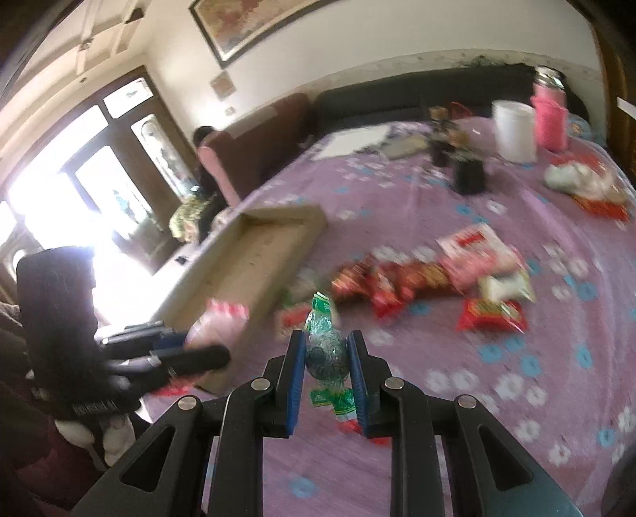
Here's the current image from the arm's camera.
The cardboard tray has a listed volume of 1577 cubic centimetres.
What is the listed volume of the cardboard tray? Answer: 1577 cubic centimetres
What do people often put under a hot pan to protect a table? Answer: A trivet or heatproof mat
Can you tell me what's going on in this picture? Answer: Black gripper jaws are around a wrapped sweet above a purple flowered cloth, with more colourful packets, a cardboard tray and some containers around, and a bright doorway behind.
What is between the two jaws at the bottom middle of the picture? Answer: It is a sweet in a shiny, twisted wrapper.
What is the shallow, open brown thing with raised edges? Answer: A cardboard tray or box
quick check: the green twisted wrapper at [326, 354] or the pink packet at [218, 322] closer to cam? Answer: the green twisted wrapper
